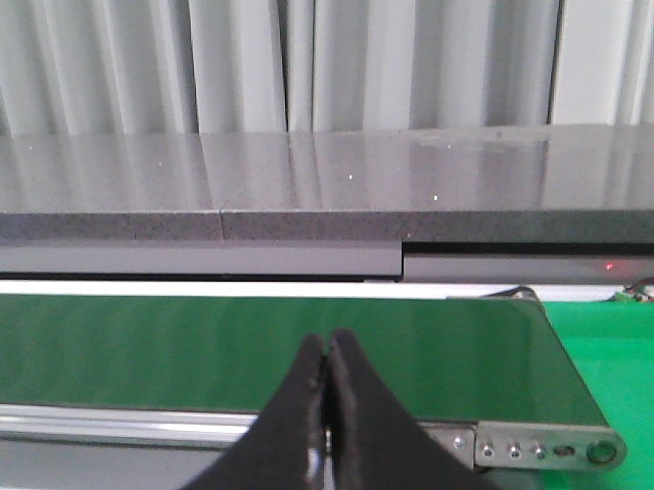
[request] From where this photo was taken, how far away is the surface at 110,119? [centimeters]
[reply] 112.8 cm
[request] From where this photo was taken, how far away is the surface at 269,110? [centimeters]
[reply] 105.5 cm
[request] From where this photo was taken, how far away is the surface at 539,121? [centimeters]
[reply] 104.3 cm
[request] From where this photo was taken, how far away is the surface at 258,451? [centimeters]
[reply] 7.0 cm
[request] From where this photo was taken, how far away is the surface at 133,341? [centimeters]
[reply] 39.4 cm
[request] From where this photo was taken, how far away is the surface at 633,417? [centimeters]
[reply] 38.1 cm
